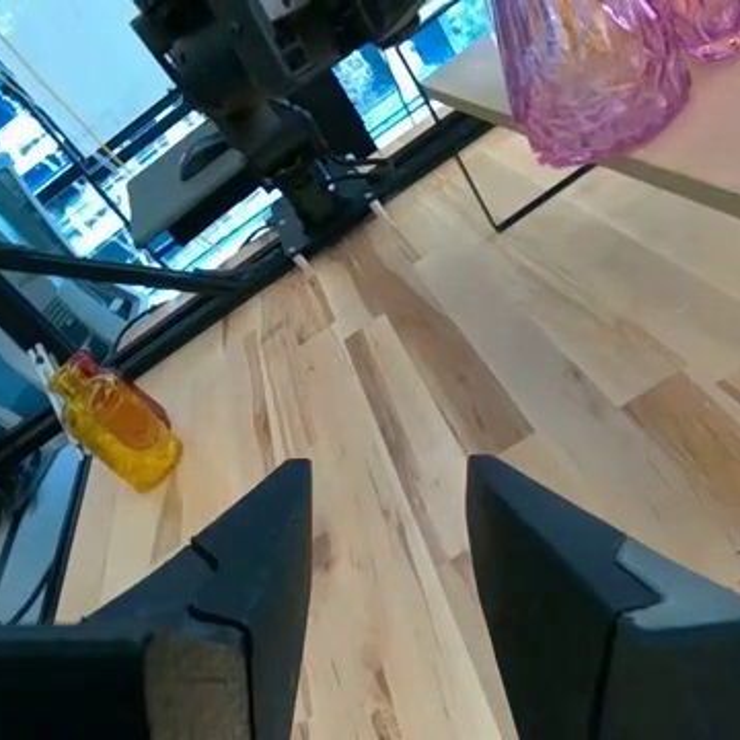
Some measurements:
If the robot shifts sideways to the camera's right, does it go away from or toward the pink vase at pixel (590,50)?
Toward

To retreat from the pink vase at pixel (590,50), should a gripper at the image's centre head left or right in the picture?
Left

